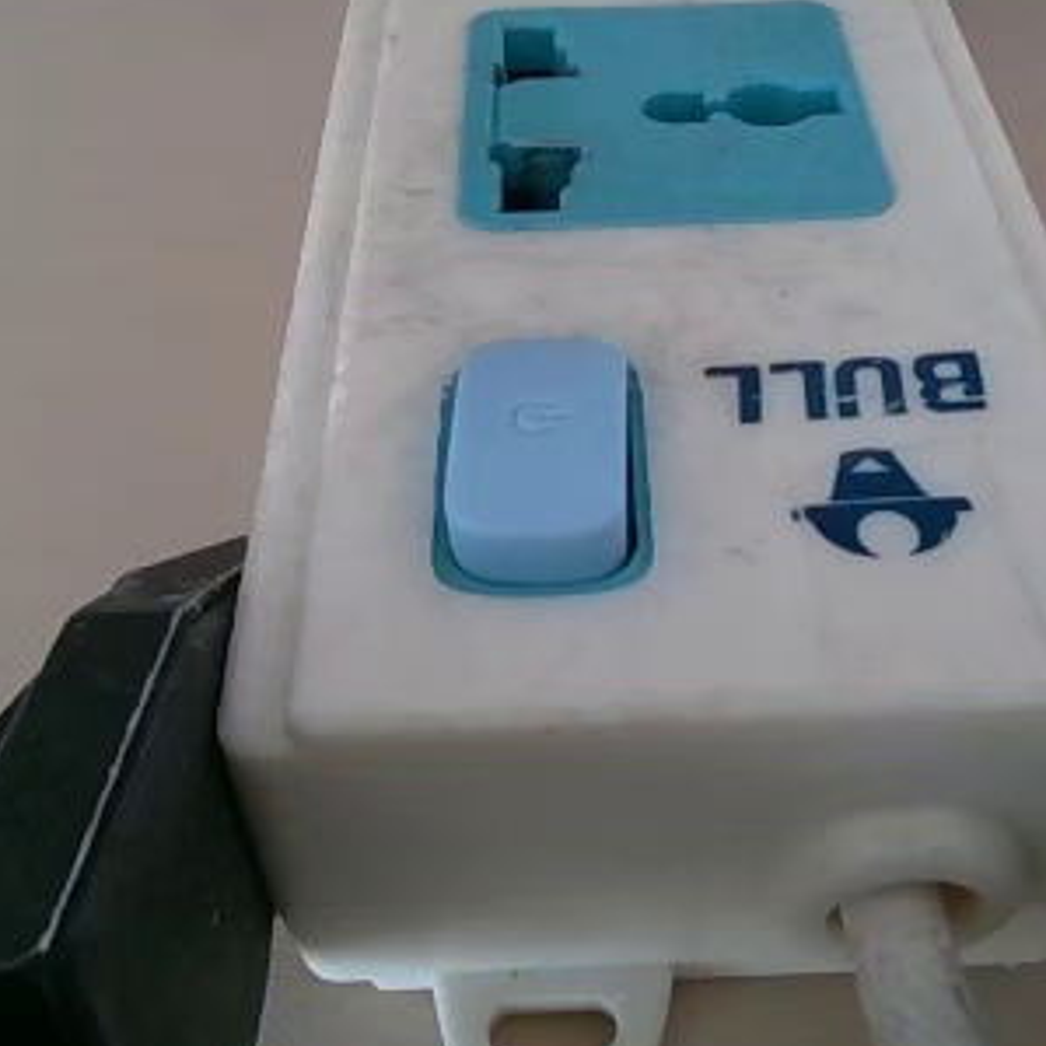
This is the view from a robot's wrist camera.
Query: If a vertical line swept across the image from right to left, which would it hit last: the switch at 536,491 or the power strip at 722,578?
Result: The switch.
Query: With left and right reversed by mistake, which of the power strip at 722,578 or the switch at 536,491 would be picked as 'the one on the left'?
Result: The power strip.
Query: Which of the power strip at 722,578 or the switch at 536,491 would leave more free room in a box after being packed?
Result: The switch.
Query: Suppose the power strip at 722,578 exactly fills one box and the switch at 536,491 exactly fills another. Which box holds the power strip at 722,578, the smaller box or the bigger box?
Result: The bigger box.
